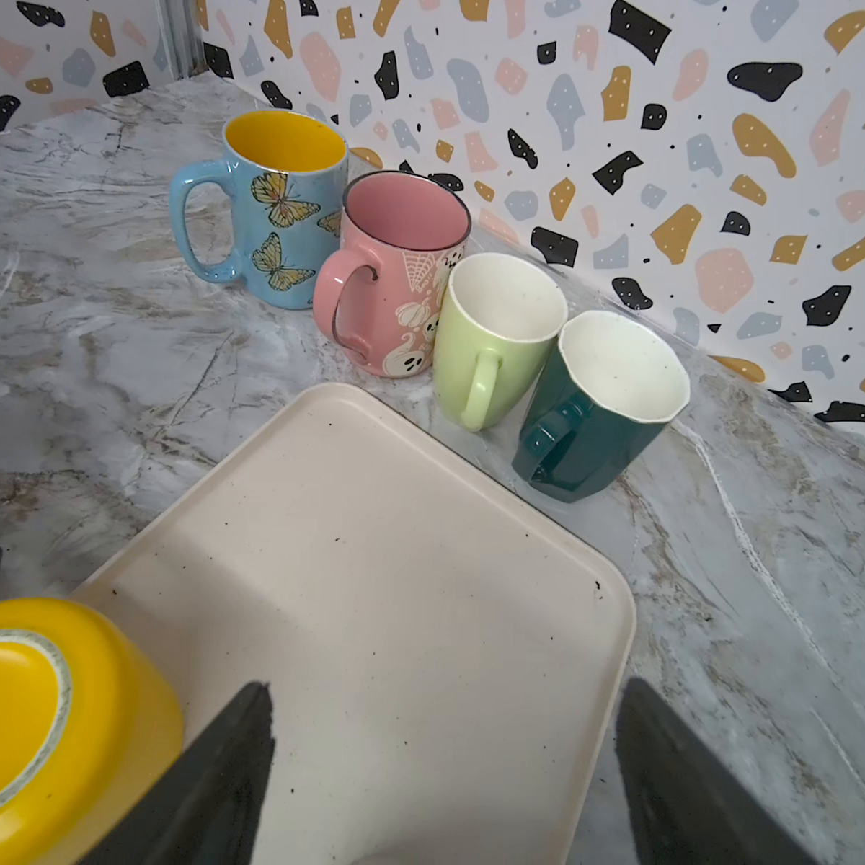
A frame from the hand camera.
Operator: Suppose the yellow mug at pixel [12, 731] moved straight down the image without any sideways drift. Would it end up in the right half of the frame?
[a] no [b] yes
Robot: a
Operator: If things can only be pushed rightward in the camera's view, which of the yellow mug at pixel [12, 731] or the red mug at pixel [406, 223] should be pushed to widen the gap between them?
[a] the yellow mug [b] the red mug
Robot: b
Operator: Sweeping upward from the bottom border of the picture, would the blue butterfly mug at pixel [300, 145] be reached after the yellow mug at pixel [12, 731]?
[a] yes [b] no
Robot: a
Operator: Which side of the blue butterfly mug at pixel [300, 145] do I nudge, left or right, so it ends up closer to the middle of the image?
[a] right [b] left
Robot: b
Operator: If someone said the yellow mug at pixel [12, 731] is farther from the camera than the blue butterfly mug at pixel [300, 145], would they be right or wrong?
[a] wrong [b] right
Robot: a
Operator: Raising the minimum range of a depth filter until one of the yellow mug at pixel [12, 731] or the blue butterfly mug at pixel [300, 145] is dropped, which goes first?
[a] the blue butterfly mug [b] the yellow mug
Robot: b
